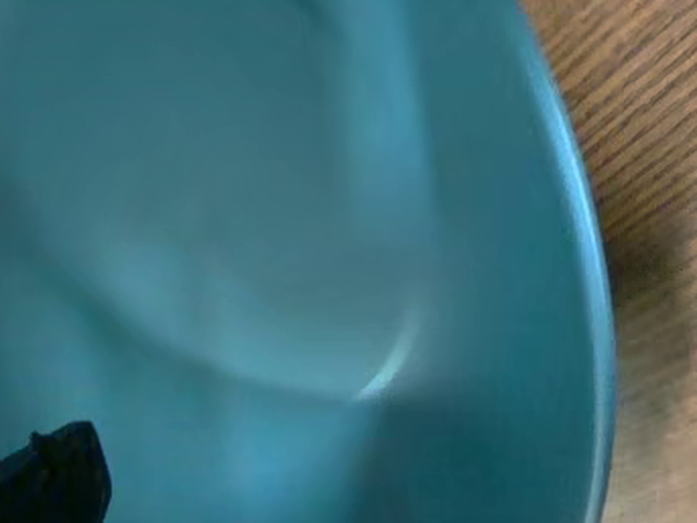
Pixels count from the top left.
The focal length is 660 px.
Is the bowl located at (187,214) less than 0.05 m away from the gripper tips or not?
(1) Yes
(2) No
(2)
